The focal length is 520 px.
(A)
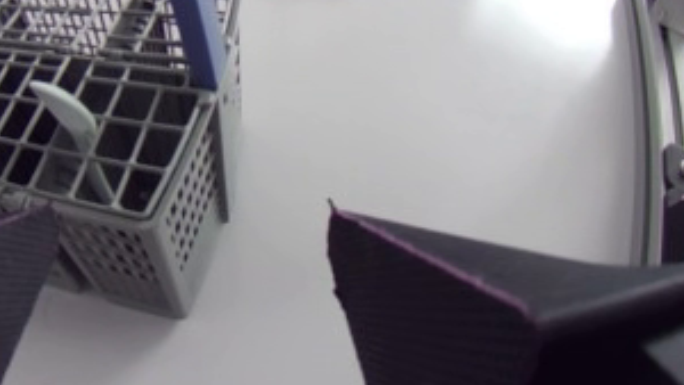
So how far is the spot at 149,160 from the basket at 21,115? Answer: 6.2 cm.
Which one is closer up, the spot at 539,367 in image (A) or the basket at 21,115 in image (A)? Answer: The spot at 539,367 in image (A).
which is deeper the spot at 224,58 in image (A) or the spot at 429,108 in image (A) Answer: The spot at 429,108 in image (A).
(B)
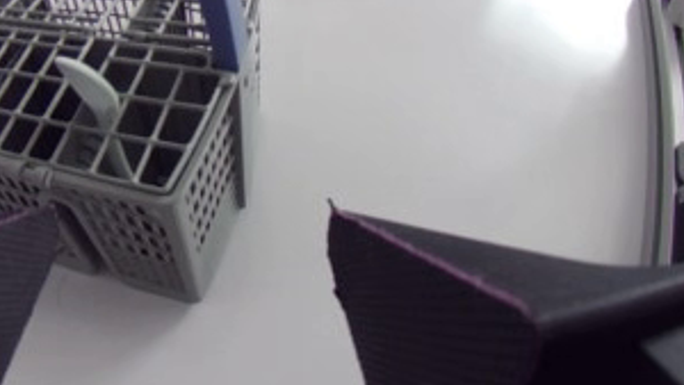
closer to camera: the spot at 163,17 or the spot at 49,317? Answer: The spot at 163,17.
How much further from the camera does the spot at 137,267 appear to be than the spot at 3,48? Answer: 4.3 cm.
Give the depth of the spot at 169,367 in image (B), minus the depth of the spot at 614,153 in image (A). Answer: -11.5 cm.
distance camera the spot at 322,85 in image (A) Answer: 36.5 cm.
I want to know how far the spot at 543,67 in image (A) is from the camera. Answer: 40.5 cm.
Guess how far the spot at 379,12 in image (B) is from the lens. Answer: 41.2 cm.
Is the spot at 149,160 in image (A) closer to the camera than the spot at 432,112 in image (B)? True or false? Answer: True.
